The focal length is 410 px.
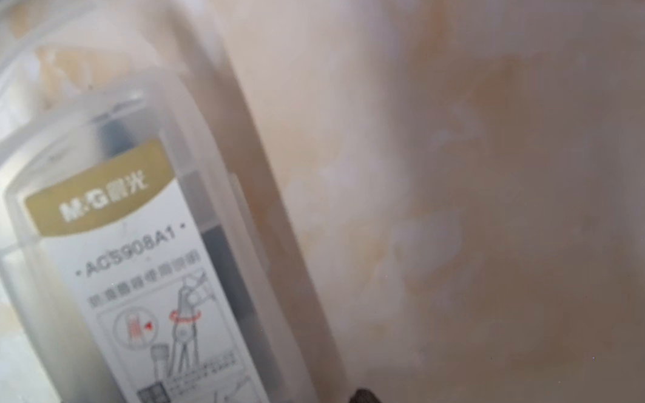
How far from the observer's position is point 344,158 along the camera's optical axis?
0.094 metres

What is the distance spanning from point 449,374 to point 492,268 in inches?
1.07

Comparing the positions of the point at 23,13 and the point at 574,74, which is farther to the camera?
the point at 574,74

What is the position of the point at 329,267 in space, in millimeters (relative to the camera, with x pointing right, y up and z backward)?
(1, -14, -99)

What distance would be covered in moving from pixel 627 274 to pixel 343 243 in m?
0.072

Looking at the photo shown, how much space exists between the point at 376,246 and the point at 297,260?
19 mm

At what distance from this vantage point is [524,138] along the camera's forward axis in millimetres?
106

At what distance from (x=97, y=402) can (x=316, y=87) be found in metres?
0.071

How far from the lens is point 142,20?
7.5 cm

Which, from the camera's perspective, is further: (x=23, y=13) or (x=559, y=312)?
(x=559, y=312)

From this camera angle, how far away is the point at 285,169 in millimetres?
91

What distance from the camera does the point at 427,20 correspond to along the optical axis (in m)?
0.093

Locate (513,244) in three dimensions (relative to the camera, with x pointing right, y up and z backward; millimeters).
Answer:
(43, -9, -112)

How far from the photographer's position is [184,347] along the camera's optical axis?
0.065 metres

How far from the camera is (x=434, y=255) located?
0.106 meters

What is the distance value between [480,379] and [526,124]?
60 millimetres

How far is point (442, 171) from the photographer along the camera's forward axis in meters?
0.102

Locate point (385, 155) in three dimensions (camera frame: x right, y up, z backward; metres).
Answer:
(0.013, 0.010, -0.097)

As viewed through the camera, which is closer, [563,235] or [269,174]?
[269,174]

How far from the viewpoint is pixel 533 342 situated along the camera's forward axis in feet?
0.392

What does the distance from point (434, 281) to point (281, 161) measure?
47 millimetres
